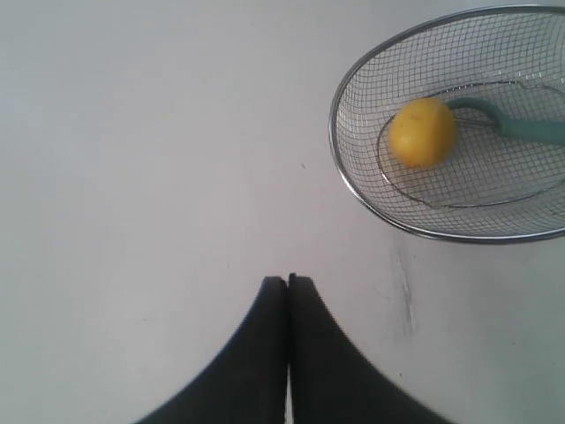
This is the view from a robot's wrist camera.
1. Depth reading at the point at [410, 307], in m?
0.387 m
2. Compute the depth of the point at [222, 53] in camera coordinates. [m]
0.483 m
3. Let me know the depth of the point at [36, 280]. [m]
0.412 m
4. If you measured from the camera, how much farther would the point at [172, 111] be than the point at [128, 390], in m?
0.086 m
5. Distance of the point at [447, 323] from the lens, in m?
0.381 m
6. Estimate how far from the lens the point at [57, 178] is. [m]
0.445 m
